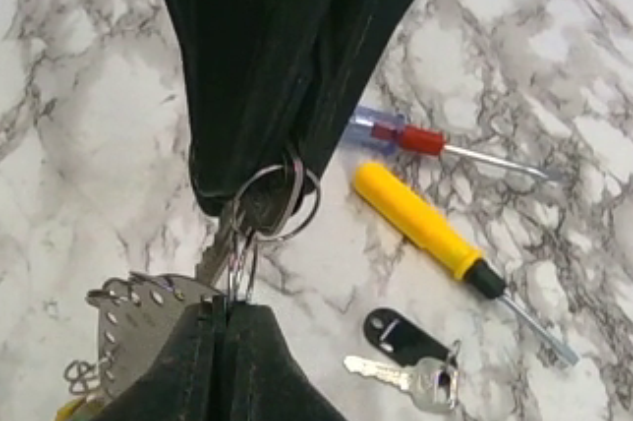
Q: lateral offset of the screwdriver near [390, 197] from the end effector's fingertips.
7.2 cm right.
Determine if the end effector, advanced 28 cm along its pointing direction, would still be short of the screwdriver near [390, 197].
No.
